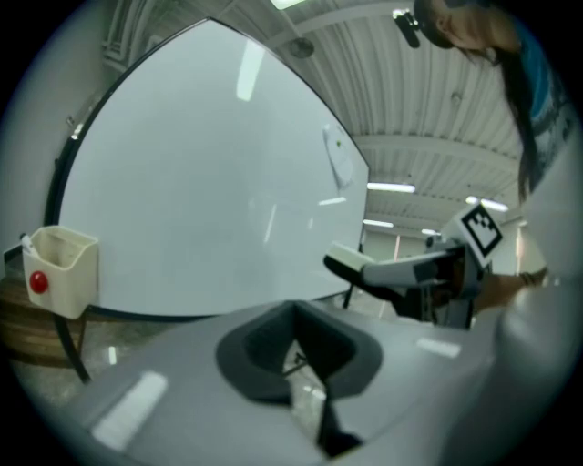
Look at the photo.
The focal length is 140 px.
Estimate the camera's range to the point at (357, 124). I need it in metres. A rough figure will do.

About 1.60m.

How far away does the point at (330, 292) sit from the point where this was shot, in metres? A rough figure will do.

0.67m from the camera.

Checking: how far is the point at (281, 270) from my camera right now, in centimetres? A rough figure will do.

About 43cm.

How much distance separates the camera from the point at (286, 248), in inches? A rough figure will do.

17in from the camera.

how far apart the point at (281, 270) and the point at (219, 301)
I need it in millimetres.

Roughly 203mm.

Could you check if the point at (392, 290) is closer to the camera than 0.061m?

no

